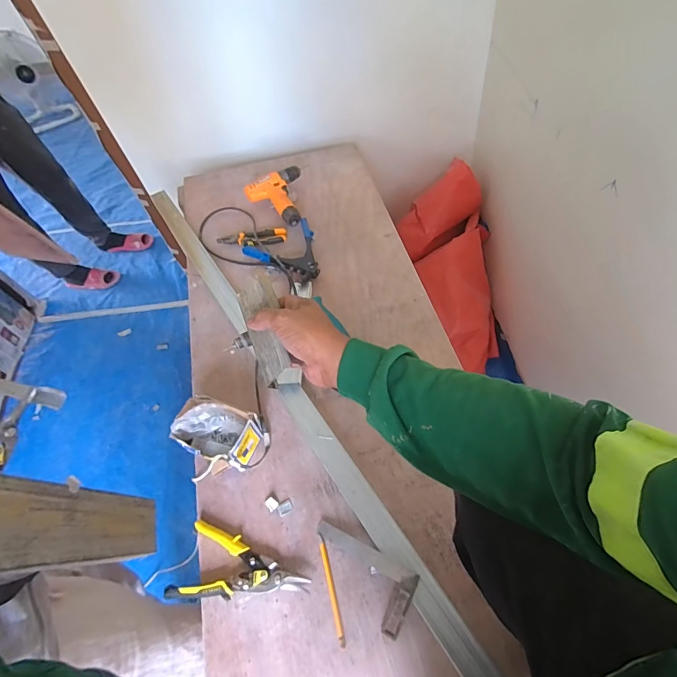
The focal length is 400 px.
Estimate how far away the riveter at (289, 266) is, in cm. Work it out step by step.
Edge pixels: (242, 253), (307, 221)
Real span parallel to the image plane ≈ 20.5 cm
Span in pixels = √((307 − 242)² + (253 − 221)²) = 72 px
Distance = focal length × real span ÷ span in pixels = 400 × 20.5 ÷ 72 = 113.9 cm
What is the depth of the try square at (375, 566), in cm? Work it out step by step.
Edge pixels: (322, 519), (397, 635)
Real span parallel to the image plane ≈ 24.3 cm
Span in pixels = √((397 − 322)² + (635 − 519)²) = 138 px
Distance = focal length × real span ÷ span in pixels = 400 × 24.3 ÷ 138 = 70.4 cm
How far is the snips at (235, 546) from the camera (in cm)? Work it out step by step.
Edge pixels: (165, 589), (306, 589)
Real span parallel to the image plane ≈ 24.8 cm
Span in pixels = 306 − 165 = 141 px
Distance = focal length × real span ÷ span in pixels = 400 × 24.8 ÷ 141 = 70.4 cm
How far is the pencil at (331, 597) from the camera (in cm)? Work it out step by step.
Edge pixels: (320, 534), (344, 648)
Real span parallel to the image plane ≈ 20.3 cm
Span in pixels = √((344 − 320)² + (648 − 534)²) = 116 px
Distance = focal length × real span ÷ span in pixels = 400 × 20.3 ÷ 116 = 70.0 cm
